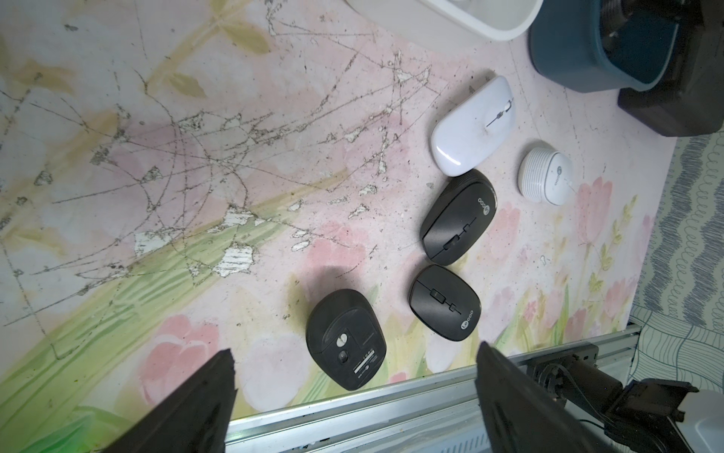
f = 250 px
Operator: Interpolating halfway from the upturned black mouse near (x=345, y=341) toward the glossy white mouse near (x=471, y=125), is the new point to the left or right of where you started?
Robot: Right.
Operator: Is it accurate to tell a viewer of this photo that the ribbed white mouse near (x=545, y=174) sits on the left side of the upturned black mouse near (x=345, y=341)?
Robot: No.
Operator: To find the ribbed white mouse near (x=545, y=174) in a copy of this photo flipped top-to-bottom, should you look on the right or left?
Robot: Right.
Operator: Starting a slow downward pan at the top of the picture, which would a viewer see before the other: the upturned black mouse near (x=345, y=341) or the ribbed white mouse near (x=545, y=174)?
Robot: The ribbed white mouse.
